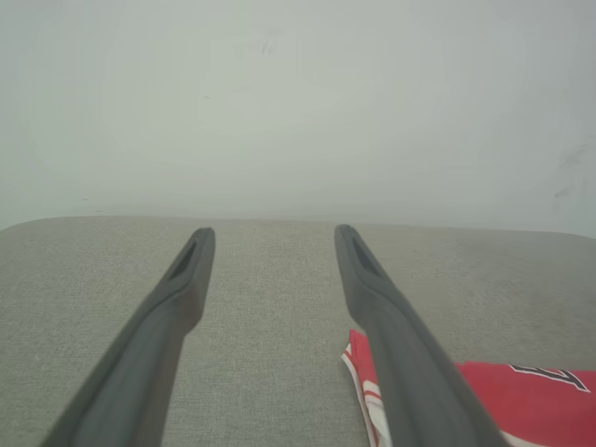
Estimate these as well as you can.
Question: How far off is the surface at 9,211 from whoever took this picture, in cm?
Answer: Approximately 64.9cm

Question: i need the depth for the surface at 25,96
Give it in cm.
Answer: Approximately 52.8cm

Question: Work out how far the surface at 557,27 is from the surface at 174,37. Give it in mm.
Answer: Approximately 719mm

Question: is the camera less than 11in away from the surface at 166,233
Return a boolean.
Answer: False

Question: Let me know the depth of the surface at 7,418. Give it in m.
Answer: Approximately 0.206m

